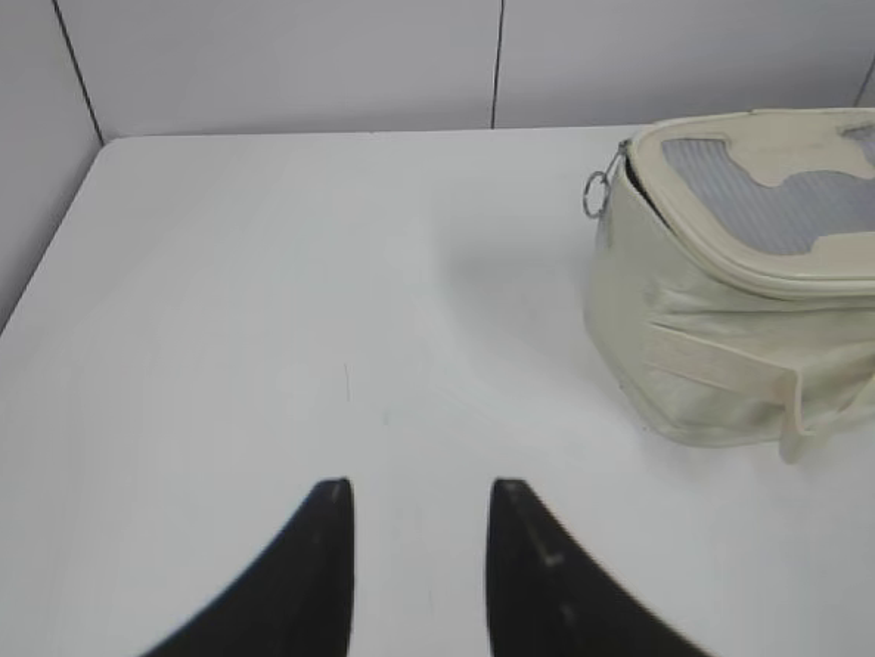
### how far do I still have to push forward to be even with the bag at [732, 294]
Something like 25.8 cm.

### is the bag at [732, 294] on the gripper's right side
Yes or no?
yes

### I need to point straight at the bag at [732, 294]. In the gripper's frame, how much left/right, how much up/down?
The gripper should go 16.4 cm to the right and 4.1 cm down.

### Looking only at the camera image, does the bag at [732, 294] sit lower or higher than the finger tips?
In the camera image, the bag at [732, 294] appears higher than the finger tips.

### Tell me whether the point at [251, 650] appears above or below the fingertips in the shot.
The point at [251, 650] appears below the fingertips in the shot.

